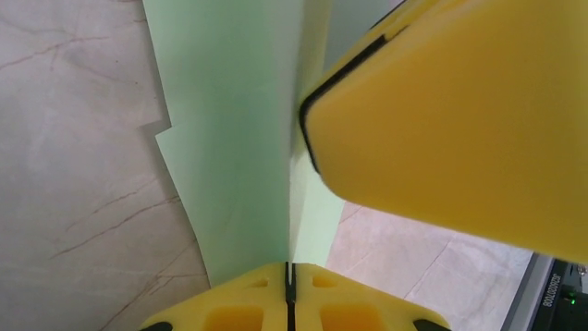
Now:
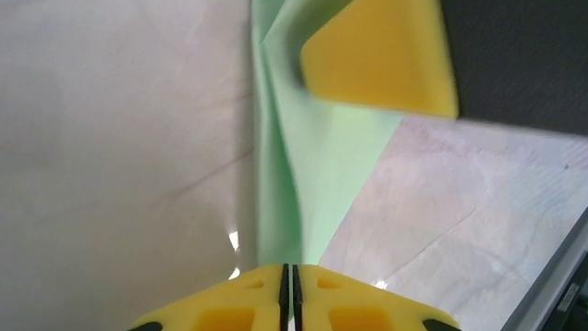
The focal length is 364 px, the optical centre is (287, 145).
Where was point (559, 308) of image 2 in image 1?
[545, 303]
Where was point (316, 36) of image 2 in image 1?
moved
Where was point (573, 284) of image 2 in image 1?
[555, 275]
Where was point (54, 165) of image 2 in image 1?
out of view
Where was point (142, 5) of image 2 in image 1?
out of view
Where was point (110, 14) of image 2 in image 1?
out of view
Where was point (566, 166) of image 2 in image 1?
hidden
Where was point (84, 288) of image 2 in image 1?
out of view
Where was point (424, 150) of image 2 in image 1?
hidden
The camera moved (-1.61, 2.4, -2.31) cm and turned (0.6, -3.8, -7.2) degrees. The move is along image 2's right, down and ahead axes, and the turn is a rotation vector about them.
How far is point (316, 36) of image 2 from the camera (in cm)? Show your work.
Same point in image 1: it moved, so can't triangulate
Estimated depth ≈ 9.3 cm
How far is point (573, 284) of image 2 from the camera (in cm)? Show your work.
Same point in image 1: (555, 275)
Lens distortion: small
With the camera's turn undone = (555, 275) rotated by (-0.6, 3.8, 7.2) degrees = (575, 322)
Shift in y = 322 - 284 = 38 px
Pixels from centre = 322 - 145 = 177 px
Depth = (focal length · move down - pixels from centre · move ahead) / shift = (364 · 2.4 - 177 · (-2.31)) / 38 = (873.6 - (-408.87)) / 38 = 1282.47 / 38 = 33.7 cm
